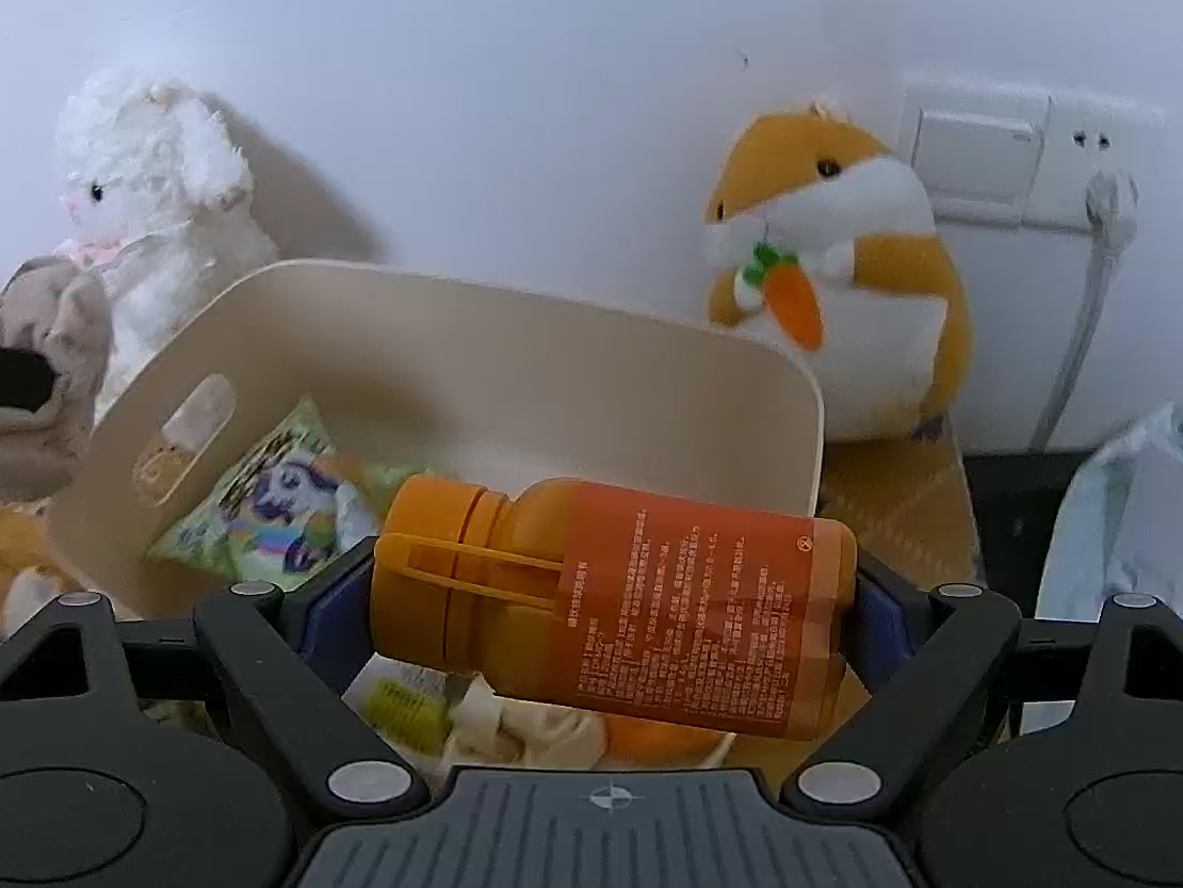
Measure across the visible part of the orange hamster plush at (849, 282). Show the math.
True span: about 15.9 cm
Endpoints: (728, 157), (955, 391)
Span in the image = sqrt((955 - 728)^2 + (391 - 157)^2) = 326 px
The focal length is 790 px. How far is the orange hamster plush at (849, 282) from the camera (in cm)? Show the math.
Depth = focal length * true span / span in the image = 790 * 15.9 / 326 = 38.5 cm
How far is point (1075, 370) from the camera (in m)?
0.48
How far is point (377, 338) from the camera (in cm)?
37.4
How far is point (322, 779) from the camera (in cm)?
5.6
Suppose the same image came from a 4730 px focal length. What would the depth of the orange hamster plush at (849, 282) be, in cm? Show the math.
Depth = focal length * true span / span in the image = 4730 * 15.9 / 326 = 230.7 cm
